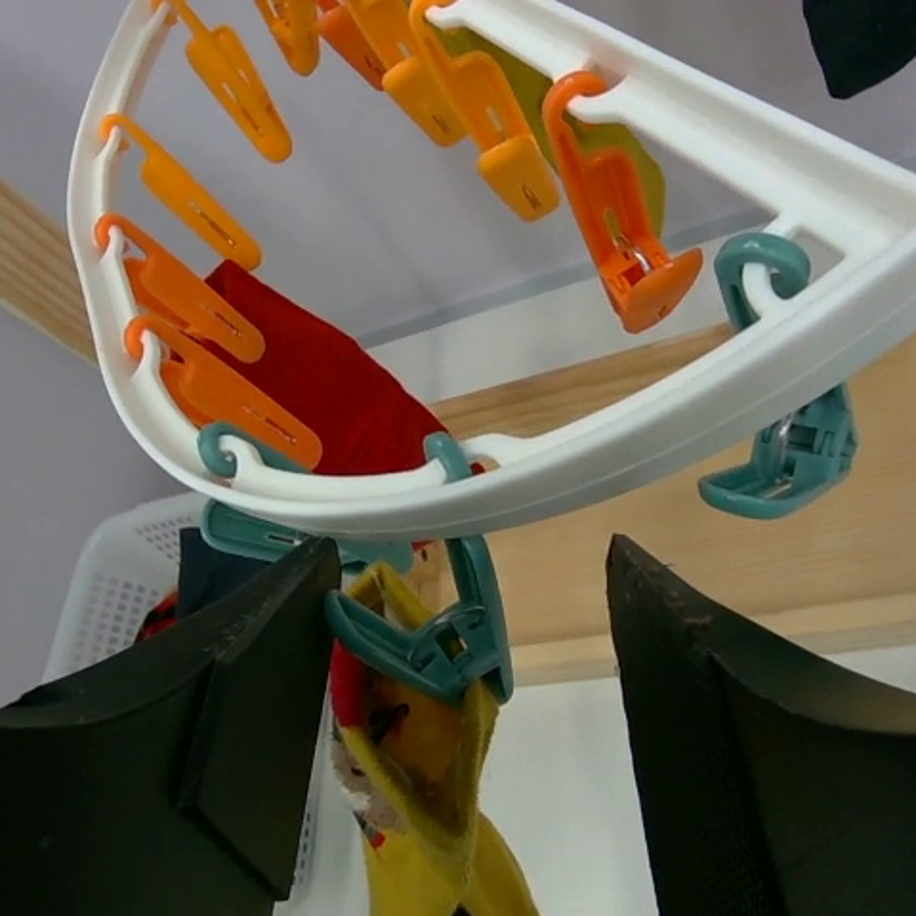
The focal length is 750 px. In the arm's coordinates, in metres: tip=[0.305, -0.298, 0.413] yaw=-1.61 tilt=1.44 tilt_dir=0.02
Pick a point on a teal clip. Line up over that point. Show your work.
Teal clip: at (458, 647)
Going straight down, the gripper lands at: (466, 555)
Error right in the picture ≈ -0.003 m
Error up in the picture ≈ -0.017 m
Picture right, in the arm's axes = (cos(yaw), sin(yaw)) = (cos(-1.61), sin(-1.61)) = (-0.039, -0.999)
Picture up, in the arm's axes = (-sin(yaw), cos(yaw)) = (0.999, -0.039)
Move = error right * picture right + error up * picture up = -0.003 * (-0.039, -0.999) + (-0.017) * (0.999, -0.039) = (-0.017, 0.004) m
Goal = tip + move = (0.305, -0.298) + (-0.017, 0.004) = (0.288, -0.294) m
Distance to move = sqrt((-0.017)^2 + 0.004^2) = 0.017 m
Already lined up (within 0.02 m)? 0.017 < 0.02, so yes
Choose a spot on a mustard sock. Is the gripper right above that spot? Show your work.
Mustard sock: at (407, 749)
Going straight down, the gripper lands at: (466, 555)
Error right in the picture ≈ -0.019 m
Error up in the picture ≈ -0.033 m
Picture right, in the arm's axes = (cos(yaw), sin(yaw)) = (cos(-1.61), sin(-1.61)) = (-0.039, -0.999)
Picture up, in the arm's axes = (-sin(yaw), cos(yaw)) = (0.999, -0.039)
Move = error right * picture right + error up * picture up = -0.019 * (-0.039, -0.999) + (-0.033) * (0.999, -0.039) = (-0.032, 0.020) m
Goal = tip + move = (0.305, -0.298) + (-0.032, 0.020) = (0.273, -0.278) m
Distance to move = sqrt((-0.032)^2 + 0.020^2) = 0.038 m
Lined up (within 0.02 m)? 0.038 >= 0.02, so no
